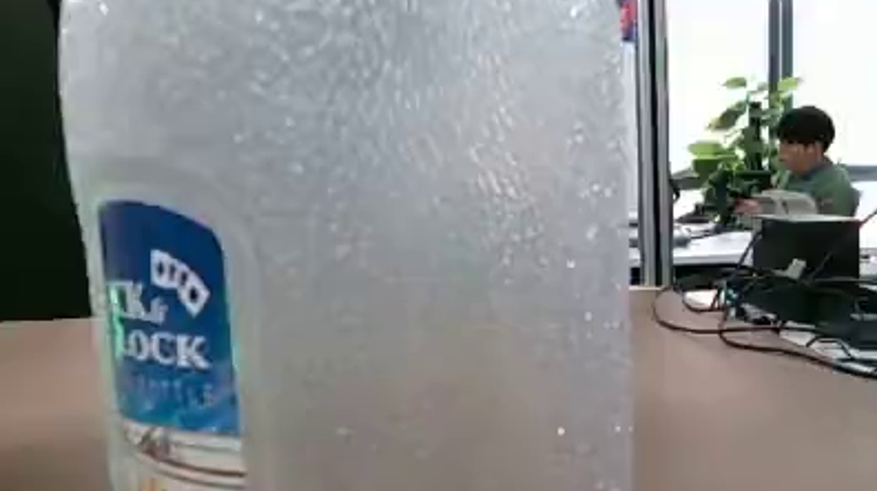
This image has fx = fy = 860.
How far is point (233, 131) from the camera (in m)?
0.107
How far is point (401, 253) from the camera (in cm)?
11.0
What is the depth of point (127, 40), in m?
0.111
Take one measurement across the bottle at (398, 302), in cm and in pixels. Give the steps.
True span ~ 7.8 cm
Edges: (99, 310), (626, 296)
Span in the image = sqrt((626 - 99)**2 + (310 - 296)**2) = 527 px
